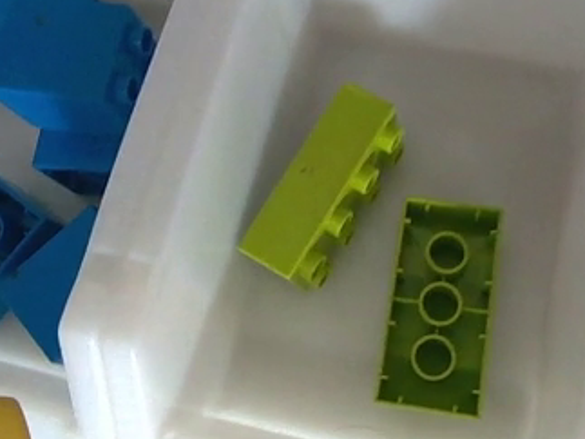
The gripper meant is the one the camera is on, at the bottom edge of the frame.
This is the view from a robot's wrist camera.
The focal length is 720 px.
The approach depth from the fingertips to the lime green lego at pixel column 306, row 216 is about 12 centimeters.
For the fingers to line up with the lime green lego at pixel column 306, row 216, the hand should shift 2 centimeters left.
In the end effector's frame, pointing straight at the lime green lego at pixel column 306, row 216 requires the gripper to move down.
